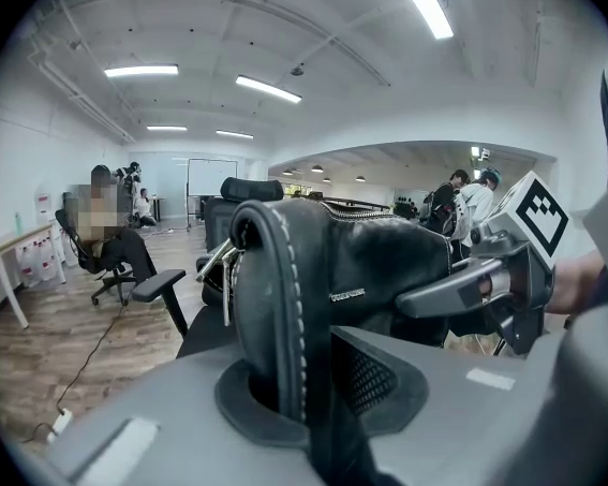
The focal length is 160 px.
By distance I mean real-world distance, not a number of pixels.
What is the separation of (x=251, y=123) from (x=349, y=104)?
9.955 ft

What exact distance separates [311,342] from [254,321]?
3.2 cm

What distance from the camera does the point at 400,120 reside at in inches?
95.05

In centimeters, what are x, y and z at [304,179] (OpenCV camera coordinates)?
(-1.4, -203.5, 504.0)

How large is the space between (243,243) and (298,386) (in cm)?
8.3

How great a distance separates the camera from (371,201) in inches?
175.17

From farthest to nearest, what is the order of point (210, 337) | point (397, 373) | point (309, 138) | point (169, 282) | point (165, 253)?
point (309, 138) > point (165, 253) > point (210, 337) > point (169, 282) > point (397, 373)

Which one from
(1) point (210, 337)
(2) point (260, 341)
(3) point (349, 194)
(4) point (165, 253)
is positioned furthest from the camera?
(3) point (349, 194)

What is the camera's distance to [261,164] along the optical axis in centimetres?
499.3

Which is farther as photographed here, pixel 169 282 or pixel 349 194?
pixel 349 194

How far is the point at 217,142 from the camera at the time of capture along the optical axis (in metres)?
4.20

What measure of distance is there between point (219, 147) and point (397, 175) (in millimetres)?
5158

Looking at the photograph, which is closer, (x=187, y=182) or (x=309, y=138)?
(x=187, y=182)

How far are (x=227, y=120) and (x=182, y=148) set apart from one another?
1.54m

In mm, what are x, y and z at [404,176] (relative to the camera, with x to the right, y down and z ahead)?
(2642, -1807, 3703)

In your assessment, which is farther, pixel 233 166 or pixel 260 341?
pixel 233 166

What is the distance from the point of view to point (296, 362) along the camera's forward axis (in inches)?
2.70

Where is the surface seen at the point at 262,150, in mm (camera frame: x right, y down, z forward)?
(-1382, -3010, 4879)

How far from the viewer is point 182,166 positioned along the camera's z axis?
12.183 ft

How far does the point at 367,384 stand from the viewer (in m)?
0.07

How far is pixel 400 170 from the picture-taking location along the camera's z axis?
372.9 centimetres

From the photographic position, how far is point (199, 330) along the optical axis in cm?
51.8

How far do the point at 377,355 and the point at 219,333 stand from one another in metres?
0.67
